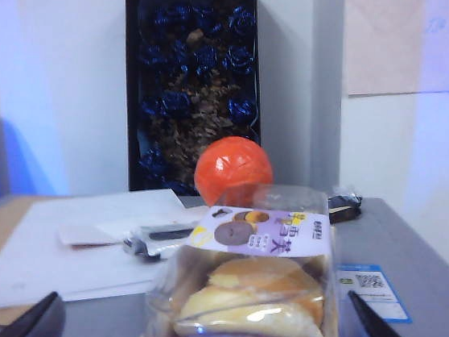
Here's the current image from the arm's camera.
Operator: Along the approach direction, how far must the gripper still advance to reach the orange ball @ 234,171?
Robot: About 21.1 cm.
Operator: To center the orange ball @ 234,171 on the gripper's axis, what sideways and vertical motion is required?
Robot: 0.2 cm right and 11.1 cm down.
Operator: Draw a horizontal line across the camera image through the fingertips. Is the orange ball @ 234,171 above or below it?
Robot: Above.
